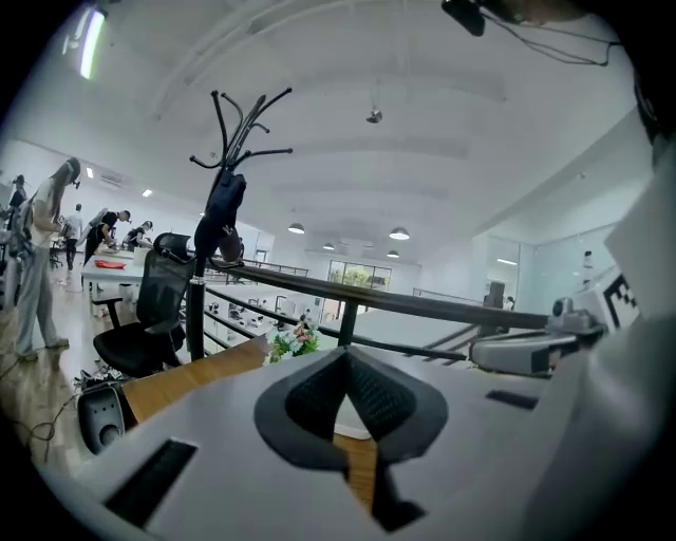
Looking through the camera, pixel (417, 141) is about 2.24 m away.
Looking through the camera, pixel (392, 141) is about 2.39 m away.
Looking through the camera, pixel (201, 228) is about 0.34 m away.
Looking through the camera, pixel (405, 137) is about 2.25 m away.
